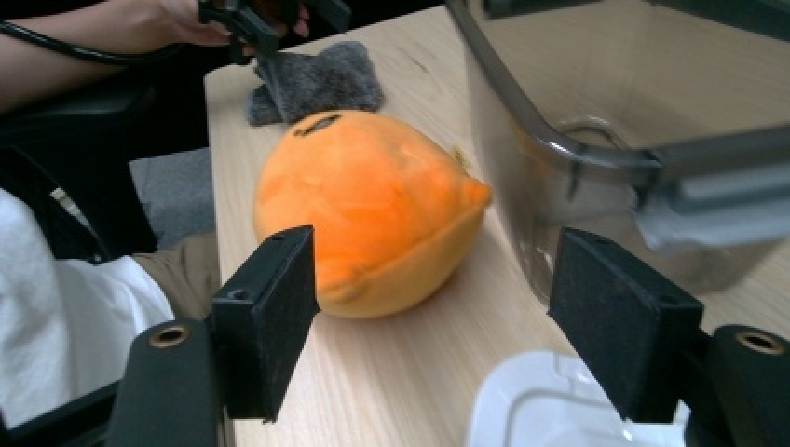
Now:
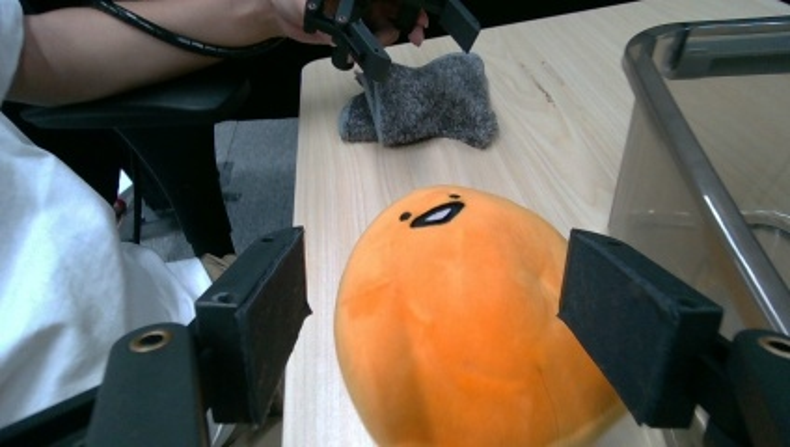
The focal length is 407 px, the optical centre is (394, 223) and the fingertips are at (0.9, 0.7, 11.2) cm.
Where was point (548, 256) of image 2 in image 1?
[407, 138]
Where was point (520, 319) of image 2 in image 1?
[383, 167]
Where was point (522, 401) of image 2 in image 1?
[389, 215]
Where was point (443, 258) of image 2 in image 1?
[325, 146]
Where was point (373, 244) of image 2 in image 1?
[276, 155]
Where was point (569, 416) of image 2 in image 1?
[426, 223]
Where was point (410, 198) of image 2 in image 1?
[301, 123]
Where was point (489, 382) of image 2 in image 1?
[365, 208]
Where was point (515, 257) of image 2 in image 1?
[378, 136]
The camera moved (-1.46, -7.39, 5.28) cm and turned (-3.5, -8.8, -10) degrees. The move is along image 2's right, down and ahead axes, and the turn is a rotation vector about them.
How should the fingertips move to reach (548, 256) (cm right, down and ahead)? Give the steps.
Same point in image 1: (407, 138)
Lens distortion: small
Corrected for the turn = (407, 138) rotated by (3.5, 8.8, 10) degrees = (488, 119)
Shift in y = 119 - 256 = -137 px
Pixels from centre = 119 - 223 = -104 px
Depth = (focal length · move down - pixels from centre · move ahead) / shift = (407 · (-7.39) - (-104) · 5.28) / (-137) = (-3007.73 - (-549.12)) / (-137) = -2458.61 / (-137) = 17.9 cm
Right of the camera = (x - centre x) · depth / focal length = (548 - 394) · 17.9 / 407 = 6.8 cm
Down from the camera = (y - centre y) · depth / focal length = (256 - 223) · 17.9 / 407 = 1.5 cm
Offset = (right, down, depth) - fingertips = (6.8, 1.5, 17.9) - (0.9, 0.7, 11.2) = (5.9, 0.8, 6.7) cm
Between the fingers? no
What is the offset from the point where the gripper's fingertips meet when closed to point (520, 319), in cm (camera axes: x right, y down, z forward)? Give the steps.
Same point in image 1: (383, 167)
Lens distortion: small
Corrected for the turn = (383, 167) rotated by (3.5, 8.8, 10) degrees = (458, 145)
Shift in y = 145 - 319 = -174 px
Pixels from centre = 145 - 223 = -78 px
Depth = (focal length · move down - pixels from centre · move ahead) / shift = (407 · (-7.39) - (-78) · 5.28) / (-174) = (-3007.73 - (-411.84)) / (-174) = -2595.89 / (-174) = 14.9 cm
Right of the camera = (x - centre x) · depth / focal length = (520 - 394) · 14.9 / 407 = 4.6 cm
Down from the camera = (y - centre y) · depth / focal length = (319 - 223) · 14.9 / 407 = 3.5 cm
Offset = (right, down, depth) - fingertips = (4.6, 3.5, 14.9) - (0.9, 0.7, 11.2) = (3.7, 2.8, 3.7) cm
Between the fingers? no
